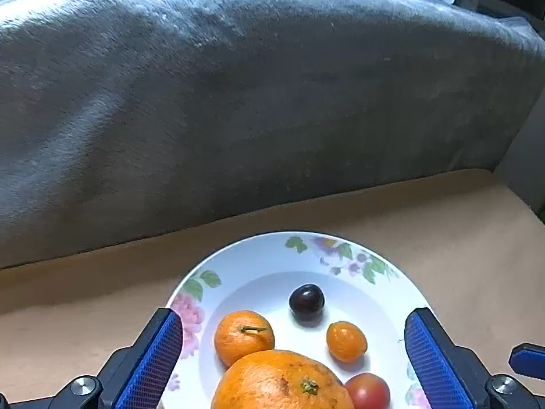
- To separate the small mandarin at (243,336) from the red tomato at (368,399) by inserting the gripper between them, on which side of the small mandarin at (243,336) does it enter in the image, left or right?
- Right
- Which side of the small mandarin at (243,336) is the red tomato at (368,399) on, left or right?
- Right
